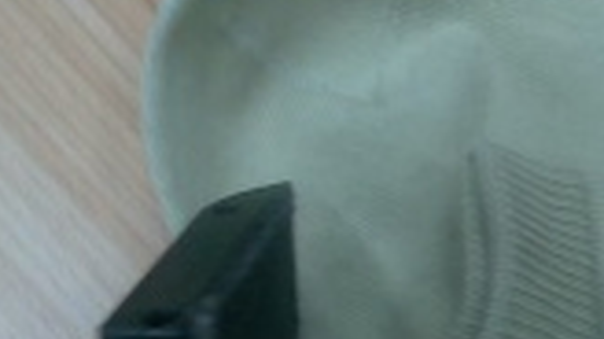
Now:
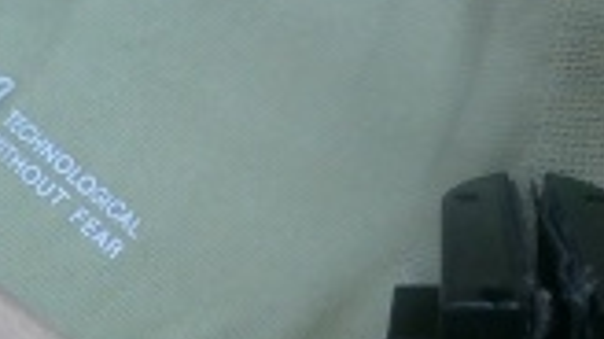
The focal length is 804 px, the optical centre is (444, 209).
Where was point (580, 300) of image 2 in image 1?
on the gripper
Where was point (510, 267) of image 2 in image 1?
on the gripper
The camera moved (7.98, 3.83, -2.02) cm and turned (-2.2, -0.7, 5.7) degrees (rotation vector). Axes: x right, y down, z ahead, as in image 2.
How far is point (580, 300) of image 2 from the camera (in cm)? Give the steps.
Match in image 1: it moves with the camera, so can't triangulate
Depth ≈ 7.9 cm
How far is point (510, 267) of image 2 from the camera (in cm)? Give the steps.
Match in image 1: it moves with the camera, so can't triangulate
Depth ≈ 8.1 cm
